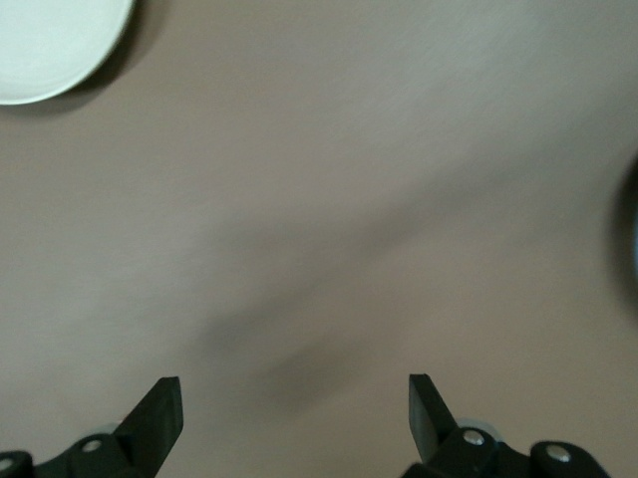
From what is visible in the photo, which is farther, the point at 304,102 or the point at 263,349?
the point at 263,349

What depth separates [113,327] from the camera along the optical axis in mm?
311

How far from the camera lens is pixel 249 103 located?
26.9 cm

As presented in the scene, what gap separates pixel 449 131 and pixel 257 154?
0.134 metres

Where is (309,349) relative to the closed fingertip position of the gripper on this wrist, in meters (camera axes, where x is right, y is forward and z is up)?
(0.001, 0.138, -0.025)

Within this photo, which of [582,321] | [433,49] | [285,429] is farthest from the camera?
[285,429]

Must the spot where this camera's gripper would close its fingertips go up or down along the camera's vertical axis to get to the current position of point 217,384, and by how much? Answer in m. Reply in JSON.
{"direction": "down", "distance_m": 0.058}

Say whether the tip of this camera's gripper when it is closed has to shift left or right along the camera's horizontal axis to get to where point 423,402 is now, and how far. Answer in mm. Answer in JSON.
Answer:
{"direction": "right", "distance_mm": 44}

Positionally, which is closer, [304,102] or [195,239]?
[304,102]

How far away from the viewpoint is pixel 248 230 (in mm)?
287

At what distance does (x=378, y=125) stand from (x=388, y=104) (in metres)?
0.016

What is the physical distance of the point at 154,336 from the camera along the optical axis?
0.310 metres

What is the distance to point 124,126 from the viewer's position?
10.94 inches

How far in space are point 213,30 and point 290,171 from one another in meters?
0.108

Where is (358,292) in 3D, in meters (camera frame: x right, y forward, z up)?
(0.028, 0.291, -0.039)

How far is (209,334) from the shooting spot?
1.004 ft

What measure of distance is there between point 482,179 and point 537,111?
0.185ft

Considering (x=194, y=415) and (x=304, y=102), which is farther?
(x=194, y=415)

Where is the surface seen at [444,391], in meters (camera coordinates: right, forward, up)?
(0.096, 0.301, -0.119)

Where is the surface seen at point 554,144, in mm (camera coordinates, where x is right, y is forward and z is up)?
(159, 260, 65)

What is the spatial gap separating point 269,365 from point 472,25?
284mm

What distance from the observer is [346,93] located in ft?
0.866

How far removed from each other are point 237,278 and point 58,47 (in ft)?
0.662

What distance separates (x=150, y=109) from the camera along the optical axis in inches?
10.80

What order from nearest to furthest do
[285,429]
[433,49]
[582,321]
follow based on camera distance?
1. [433,49]
2. [582,321]
3. [285,429]

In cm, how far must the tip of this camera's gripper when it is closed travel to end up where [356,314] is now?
13.5

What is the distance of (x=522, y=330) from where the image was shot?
0.940ft
